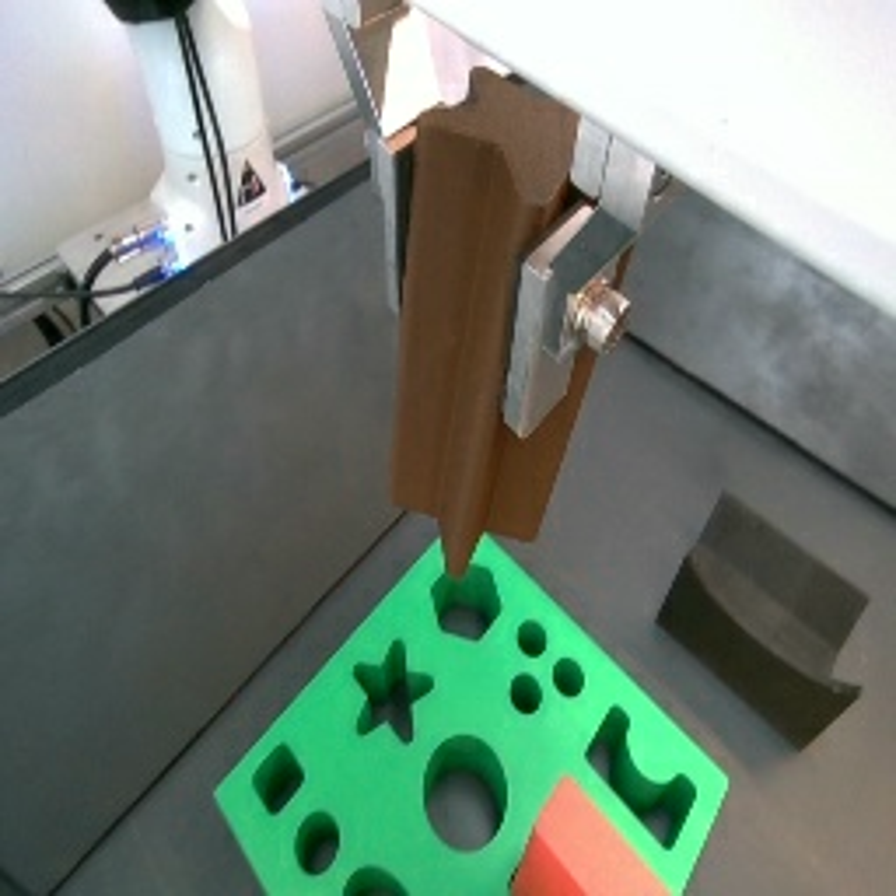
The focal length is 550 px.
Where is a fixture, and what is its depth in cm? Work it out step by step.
Location: (761, 603)
Opposite edges: (718, 674), (817, 565)
Size in pixels = √((817 - 718)² + (674 - 565)²) = 147 px
Real size ≈ 11.1 cm
Depth = focal length · real size / size in pixels = 550 · 11.1 / 147 = 41.5 cm
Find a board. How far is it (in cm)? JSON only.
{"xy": [474, 754], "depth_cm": 36.9}
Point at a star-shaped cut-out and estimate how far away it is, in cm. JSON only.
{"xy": [386, 687], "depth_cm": 40.4}
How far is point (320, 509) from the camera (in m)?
0.455
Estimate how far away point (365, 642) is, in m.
0.388
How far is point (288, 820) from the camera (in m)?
0.329
